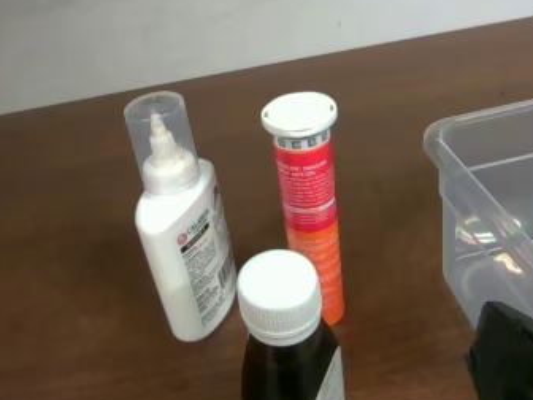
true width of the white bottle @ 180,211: 1.8 inches
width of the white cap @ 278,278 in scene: 1.1 inches
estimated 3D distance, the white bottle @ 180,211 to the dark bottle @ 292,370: 3.8 inches
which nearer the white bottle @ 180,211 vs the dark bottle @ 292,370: the dark bottle
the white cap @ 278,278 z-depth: 7.2 inches
